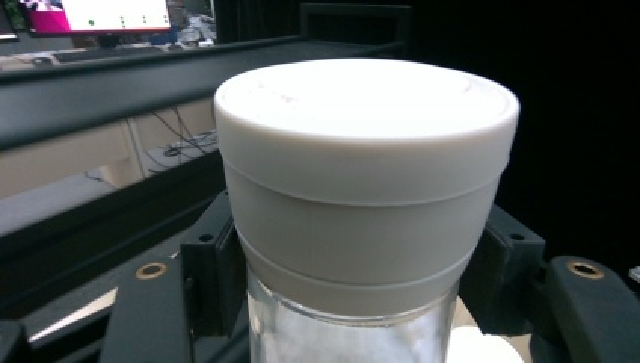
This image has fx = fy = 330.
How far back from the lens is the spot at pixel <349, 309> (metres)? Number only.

0.06

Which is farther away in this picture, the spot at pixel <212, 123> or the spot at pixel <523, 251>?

spot at pixel <212, 123>

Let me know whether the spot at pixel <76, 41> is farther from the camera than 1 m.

yes

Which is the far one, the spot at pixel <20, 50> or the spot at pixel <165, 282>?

spot at pixel <20, 50>

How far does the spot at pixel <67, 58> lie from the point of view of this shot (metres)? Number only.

1.51

